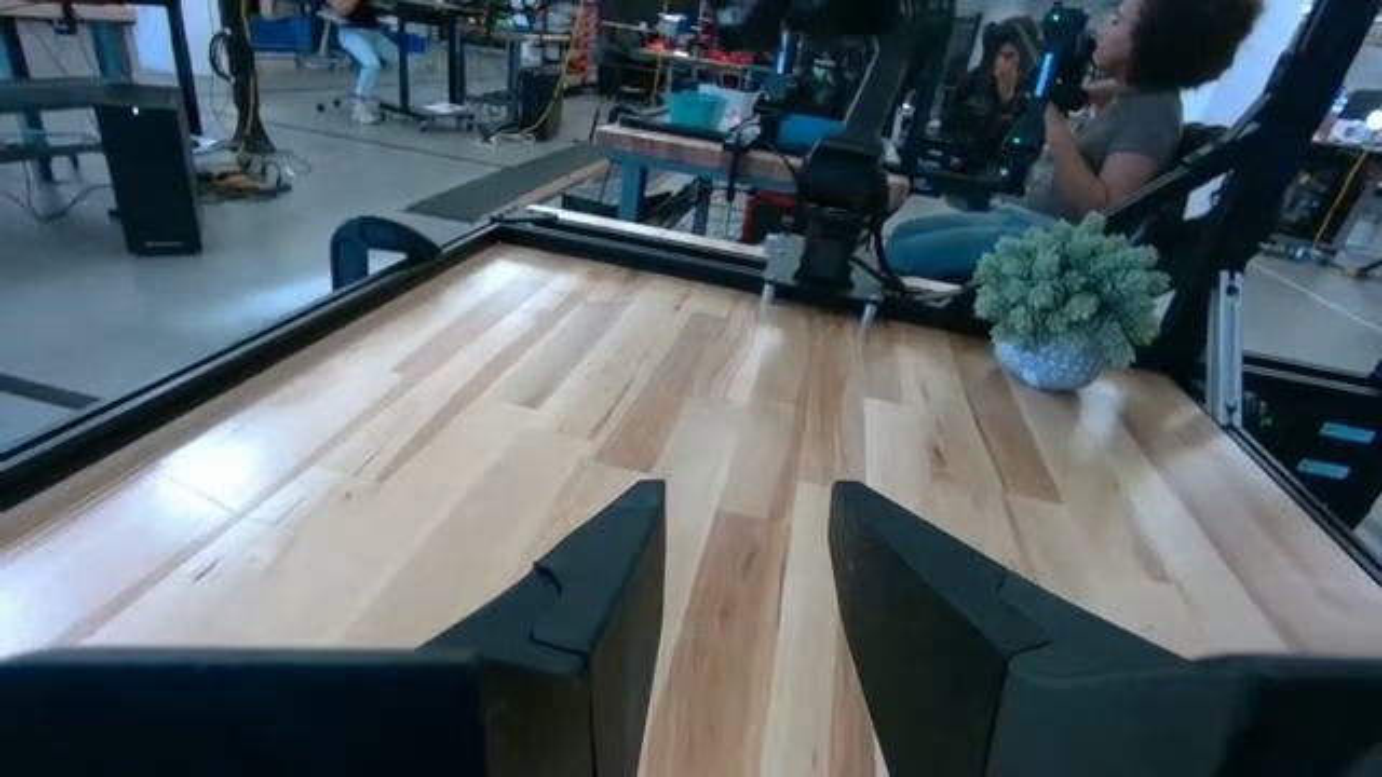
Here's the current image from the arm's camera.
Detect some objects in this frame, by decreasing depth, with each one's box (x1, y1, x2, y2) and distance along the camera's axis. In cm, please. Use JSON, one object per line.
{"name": "black computer tower", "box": [518, 67, 561, 140], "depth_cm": 503.2}
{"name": "black computer tower", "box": [95, 84, 203, 255], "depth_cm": 272.0}
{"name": "teal plastic bin", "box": [669, 91, 726, 130], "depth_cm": 198.3}
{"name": "wooden workbench", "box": [594, 123, 911, 233], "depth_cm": 176.1}
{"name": "green potted plant", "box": [974, 214, 1168, 391], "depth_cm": 56.4}
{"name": "wooden workbench", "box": [0, 246, 1382, 777], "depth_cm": 37.8}

